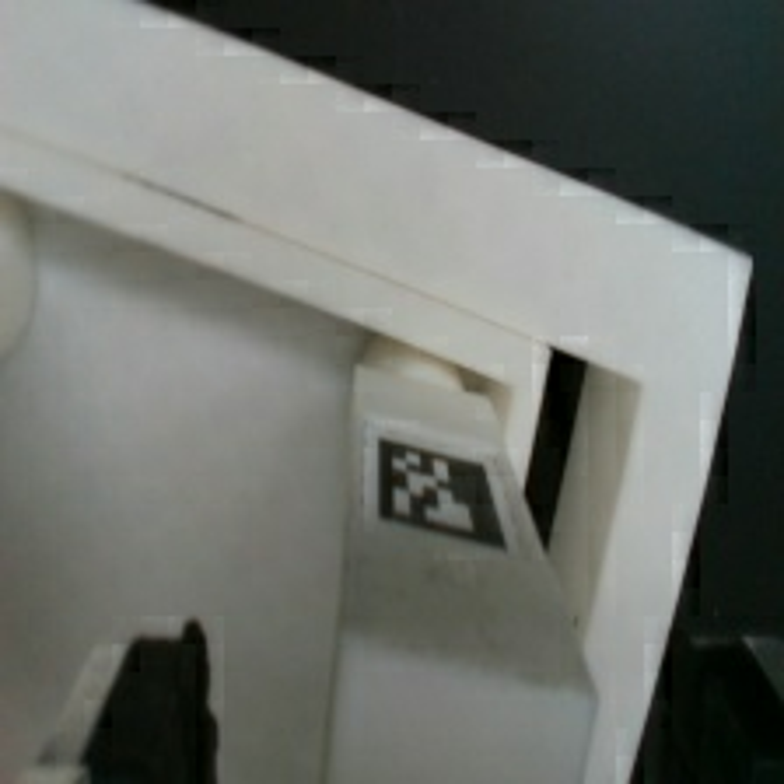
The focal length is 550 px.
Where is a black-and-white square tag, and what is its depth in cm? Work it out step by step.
Position in the image: (421, 488)
Edge pixels: (378, 477), (493, 506)
Size in pixels = sqrt((493 - 378)^2 + (506 - 477)^2) = 119 px
Real size ≈ 2.0 cm
Distance = focal length * real size / size in pixels = 550 * 2.0 / 119 = 9.2 cm
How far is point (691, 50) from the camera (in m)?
0.14
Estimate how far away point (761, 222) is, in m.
0.15
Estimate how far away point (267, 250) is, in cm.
12.0
